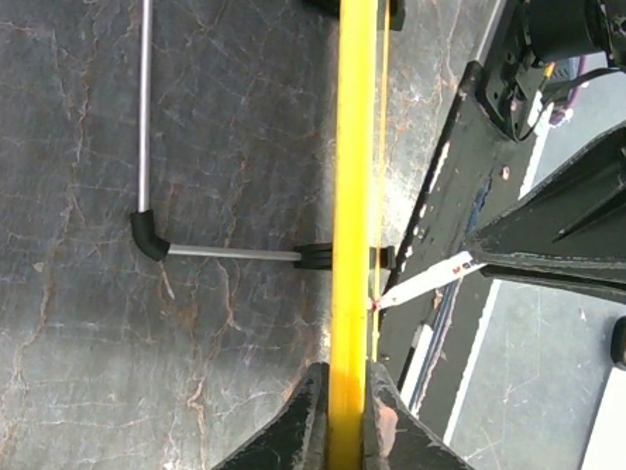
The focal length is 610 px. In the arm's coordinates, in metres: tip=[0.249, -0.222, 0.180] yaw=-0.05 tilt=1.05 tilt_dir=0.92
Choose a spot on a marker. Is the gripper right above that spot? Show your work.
Marker: pixel (449, 270)
Going straight down, the gripper lands at: (75, 320)
Gap right in the picture ≈ 0.120 m
Gap up in the picture ≈ 0.021 m
Picture right, in the arm's axes = (cos(yaw), sin(yaw)) = (cos(-0.05), sin(-0.05)) = (0.999, -0.050)
Picture up, in the arm's axes = (-sin(yaw), cos(yaw)) = (0.050, 0.999)
Move = gap right · picture right + gap up · picture up = 0.120 · (0.999, -0.050) + 0.021 · (0.050, 0.999) = (0.121, 0.015) m
Target = tip + move = (0.249, -0.222) + (0.121, 0.015) = (0.370, -0.207) m
Length of the move = √(0.121² + 0.015²) = 0.122 m
Lined up (within 0.02 m)? 0.122 ≥ 0.02, so no
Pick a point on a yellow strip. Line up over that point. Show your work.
Yellow strip: pixel (357, 14)
Going straight down, the gripper lands at: (75, 320)
Gap right in the picture ≈ -0.028 m (measured parallel to the ground, though from here the point appears right of the landing spot)
Gap up in the picture ≈ 0.070 m
Picture right, in the arm's axes = (cos(yaw), sin(yaw)) = (cos(-0.05), sin(-0.05)) = (0.999, -0.050)
Picture up, in the arm's axes = (-sin(yaw), cos(yaw)) = (0.050, 0.999)
Move = gap right · picture right + gap up · picture up = -0.028 · (0.999, -0.050) + 0.070 · (0.050, 0.999) = (-0.024, 0.071) m
Target = tip + move = (0.249, -0.222) + (-0.024, 0.071) = (0.225, -0.151) m
Length of the move = √((-0.024)² + 0.071²) = 0.075 m
Lined up before the move (within 0.02 m)? 0.075 ≥ 0.02, so no
